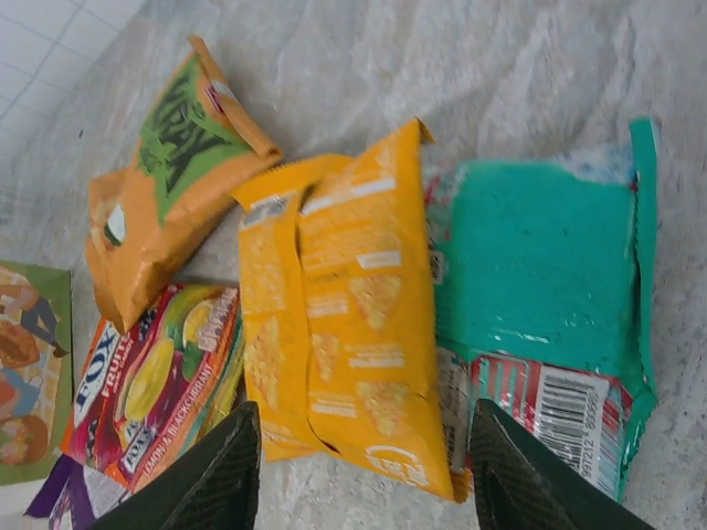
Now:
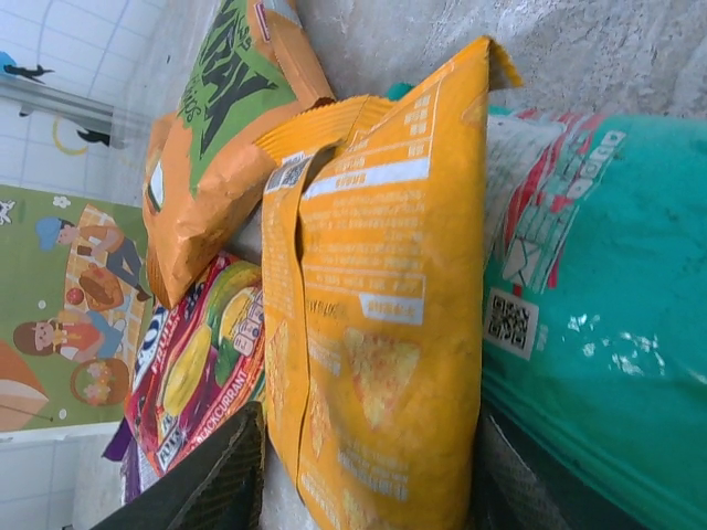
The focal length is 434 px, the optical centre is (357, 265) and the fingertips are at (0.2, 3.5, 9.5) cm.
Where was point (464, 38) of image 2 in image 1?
[365, 113]
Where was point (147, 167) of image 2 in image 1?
[92, 216]
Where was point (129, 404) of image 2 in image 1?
[73, 437]
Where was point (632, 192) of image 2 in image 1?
[477, 191]
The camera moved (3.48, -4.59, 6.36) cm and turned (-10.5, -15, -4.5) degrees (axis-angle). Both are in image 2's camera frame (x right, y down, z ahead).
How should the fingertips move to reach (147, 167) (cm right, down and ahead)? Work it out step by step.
In image 1: (92, 216)
Lens distortion: small
Without the rotation = (92, 216) rotated by (10.5, 15, 4.5) degrees = (229, 128)
Disparity in x = 229 − 147 = 82 px
Pixels from centre = 229 − 357 = -128 px
Depth = (focal length × move right − pixels from centre × move ahead) / disparity = (434 × 3.48 − (-128) × 6.36) / 82 = (1510.32 − (-814.08)) / 82 = 2324.4 / 82 = 28.3 cm
Right of the camera ≈ -13.8 cm
Down from the camera ≈ -6.5 cm
From the fingertips = (right, down, depth) − fingertips = (-13.8, -6.5, 28.3) − (0.2, 3.5, 9.5) = (-14.0, -10.0, 18.8) cm
Is that point where the fingertips would close? no
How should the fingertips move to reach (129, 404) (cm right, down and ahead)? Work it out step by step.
In image 1: (73, 437)
Lens distortion: small
Without the rotation = (73, 437) rotated by (10.5, 15, 4.5) degrees = (216, 321)
Disparity in x = 216 − 129 = 87 px
Pixels from centre = 216 − 357 = -141 px
Depth = (focal length × move right − pixels from centre × move ahead) / disparity = (434 × 3.48 − (-141) × 6.36) / 87 = (1510.32 − (-896.76)) / 87 = 2407.08 / 87 = 27.7 cm
Right of the camera ≈ -14.7 cm
Down from the camera ≈ 9.0 cm
From the fingertips = (right, down, depth) − fingertips = (-14.7, 9.0, 27.7) − (0.2, 3.5, 9.5) = (-14.9, 5.5, 18.2) cm
Is that point where the fingertips would close? no
